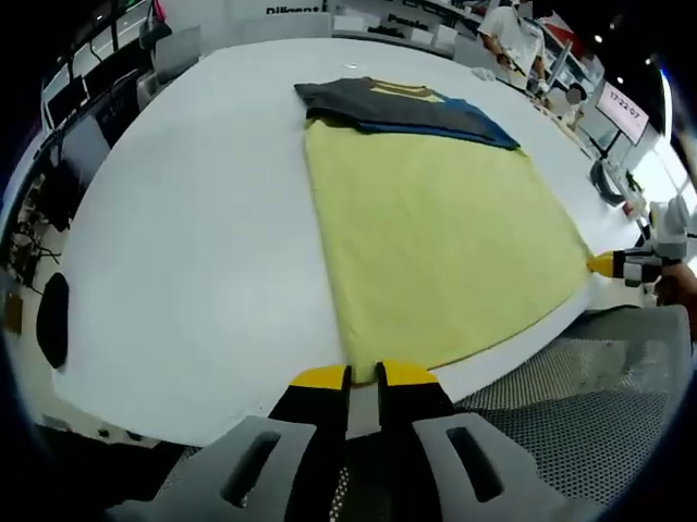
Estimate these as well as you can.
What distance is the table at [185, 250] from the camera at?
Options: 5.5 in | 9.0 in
5.5 in
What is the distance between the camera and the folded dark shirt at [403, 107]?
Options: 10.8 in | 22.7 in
10.8 in
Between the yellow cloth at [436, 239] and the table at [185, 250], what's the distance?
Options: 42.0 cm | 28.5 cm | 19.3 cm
19.3 cm
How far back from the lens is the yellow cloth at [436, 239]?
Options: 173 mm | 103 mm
173 mm
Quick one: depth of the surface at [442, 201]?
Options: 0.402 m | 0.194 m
0.194 m
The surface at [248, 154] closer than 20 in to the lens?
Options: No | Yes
Yes
